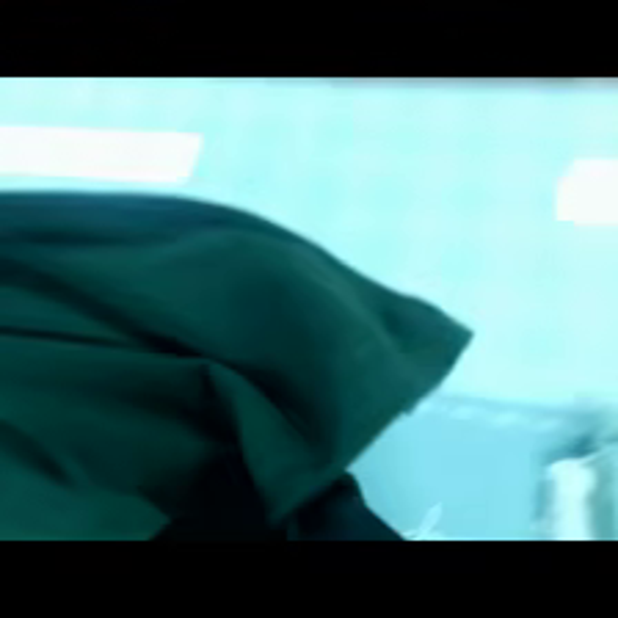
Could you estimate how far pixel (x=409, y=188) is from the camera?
65.3 cm or so.
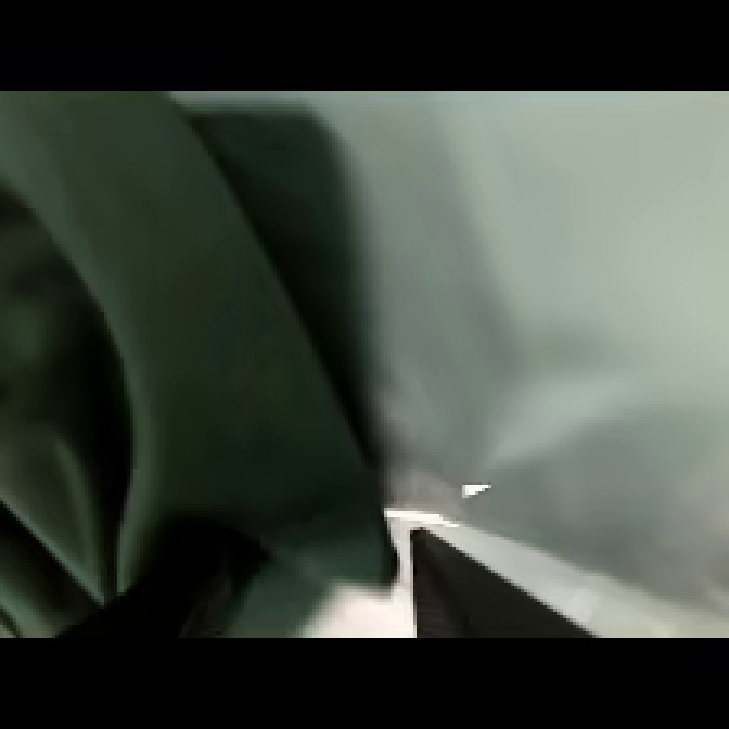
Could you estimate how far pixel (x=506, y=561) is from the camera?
17.2 cm or so.
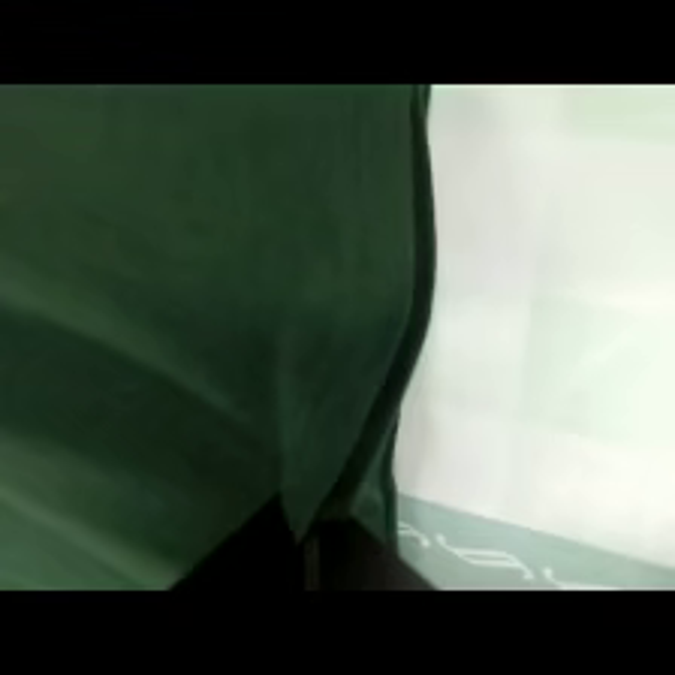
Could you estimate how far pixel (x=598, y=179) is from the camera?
17.3 cm or so.
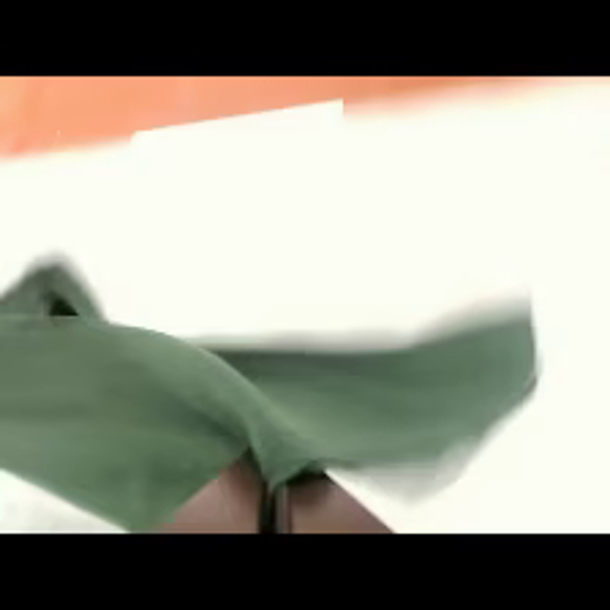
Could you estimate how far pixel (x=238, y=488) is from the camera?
15.5 cm or so.
